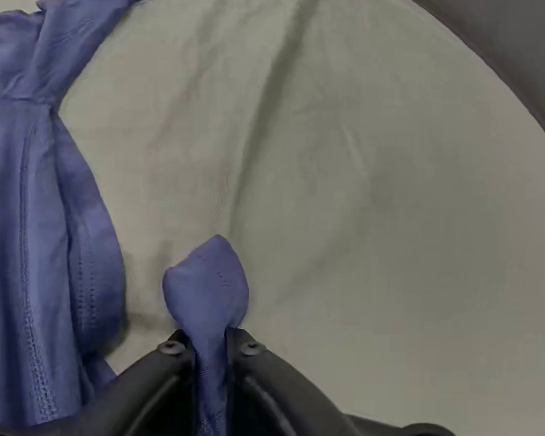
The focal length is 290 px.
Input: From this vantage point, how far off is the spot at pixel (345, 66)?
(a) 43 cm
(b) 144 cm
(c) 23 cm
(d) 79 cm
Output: c
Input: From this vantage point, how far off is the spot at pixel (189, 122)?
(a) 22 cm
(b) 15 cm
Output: b
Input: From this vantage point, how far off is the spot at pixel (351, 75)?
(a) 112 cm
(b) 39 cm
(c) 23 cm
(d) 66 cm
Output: c
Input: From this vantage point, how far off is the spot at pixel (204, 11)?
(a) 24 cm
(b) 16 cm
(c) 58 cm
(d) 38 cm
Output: a
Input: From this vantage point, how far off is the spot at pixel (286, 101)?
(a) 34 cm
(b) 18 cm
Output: b
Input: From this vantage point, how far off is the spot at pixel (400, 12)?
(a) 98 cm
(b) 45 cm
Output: b
